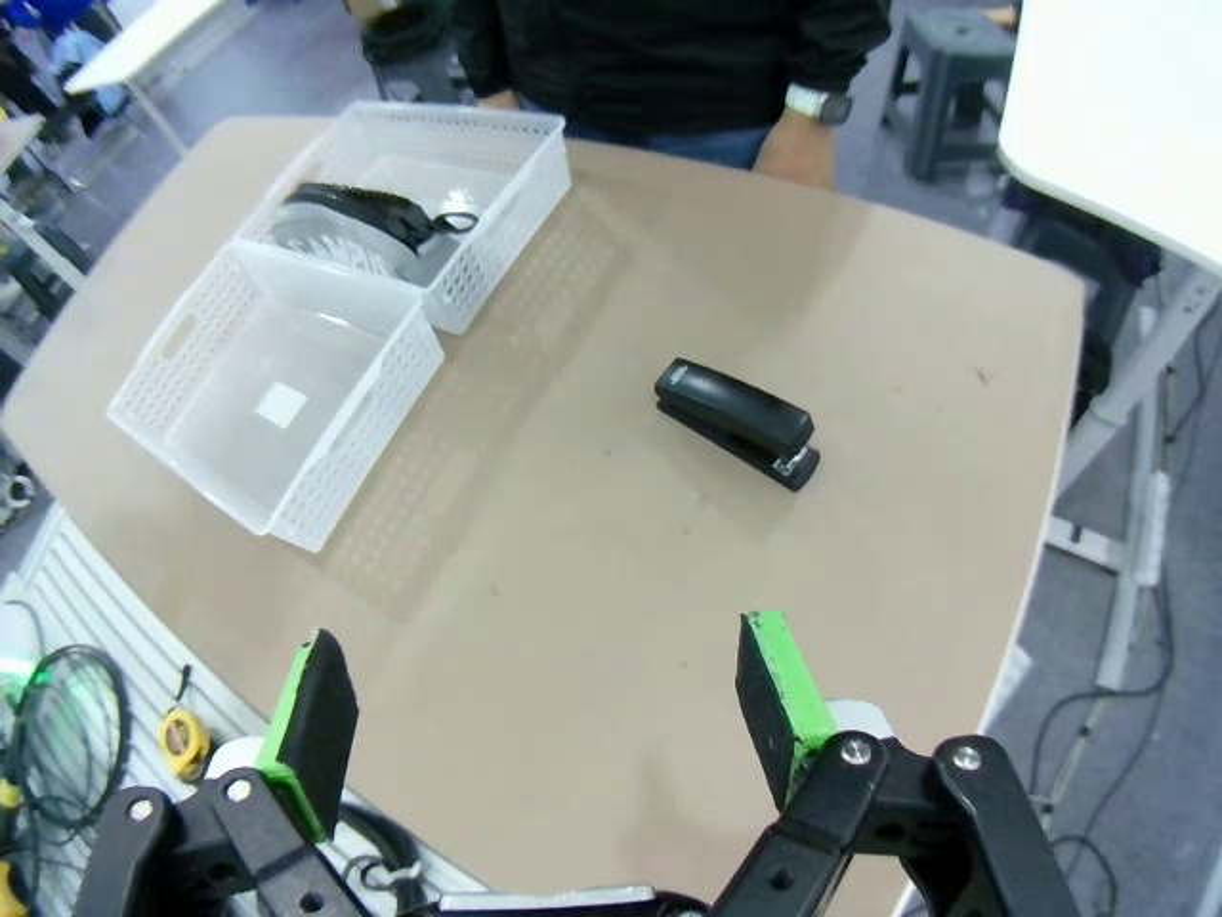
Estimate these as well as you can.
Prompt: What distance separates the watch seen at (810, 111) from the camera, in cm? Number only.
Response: 57.9

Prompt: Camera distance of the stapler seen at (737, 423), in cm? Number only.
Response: 42.7

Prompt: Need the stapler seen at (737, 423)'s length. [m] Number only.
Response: 0.119

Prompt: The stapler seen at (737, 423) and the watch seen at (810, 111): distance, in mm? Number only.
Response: 364

